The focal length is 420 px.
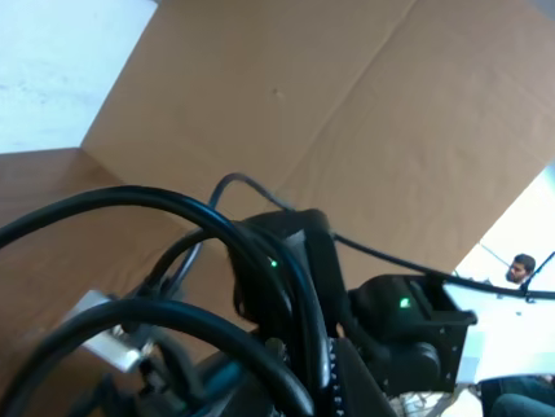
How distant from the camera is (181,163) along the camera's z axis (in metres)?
0.925

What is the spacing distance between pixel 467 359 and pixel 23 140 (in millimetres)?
808

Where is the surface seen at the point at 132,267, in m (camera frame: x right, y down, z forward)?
(-0.241, 0.099, 0.723)

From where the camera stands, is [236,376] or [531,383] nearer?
[236,376]

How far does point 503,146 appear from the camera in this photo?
0.797 meters

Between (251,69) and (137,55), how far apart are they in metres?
0.240

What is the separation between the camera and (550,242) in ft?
10.060

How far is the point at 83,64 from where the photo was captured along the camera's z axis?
790 millimetres

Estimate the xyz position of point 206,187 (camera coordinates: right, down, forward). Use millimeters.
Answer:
(-152, -46, 927)

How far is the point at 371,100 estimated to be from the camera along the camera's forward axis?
82.4 cm

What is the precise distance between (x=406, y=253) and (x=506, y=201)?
22.7cm

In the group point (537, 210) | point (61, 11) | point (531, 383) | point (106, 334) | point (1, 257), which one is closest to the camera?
point (106, 334)

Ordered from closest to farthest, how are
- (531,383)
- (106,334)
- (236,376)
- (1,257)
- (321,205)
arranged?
(106,334) < (236,376) < (1,257) < (321,205) < (531,383)

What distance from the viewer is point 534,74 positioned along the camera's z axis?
757mm

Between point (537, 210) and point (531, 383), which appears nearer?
point (531, 383)

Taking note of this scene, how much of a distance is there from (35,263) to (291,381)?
61.7 cm

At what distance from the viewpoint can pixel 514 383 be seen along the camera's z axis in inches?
69.41

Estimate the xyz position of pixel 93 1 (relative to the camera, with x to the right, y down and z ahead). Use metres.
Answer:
(-0.298, -0.336, 0.708)

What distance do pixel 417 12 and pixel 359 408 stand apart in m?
0.851

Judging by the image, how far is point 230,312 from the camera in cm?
79.3

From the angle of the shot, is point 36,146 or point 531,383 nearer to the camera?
point 36,146

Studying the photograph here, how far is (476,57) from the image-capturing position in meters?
0.770

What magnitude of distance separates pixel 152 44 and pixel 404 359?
82.7 cm
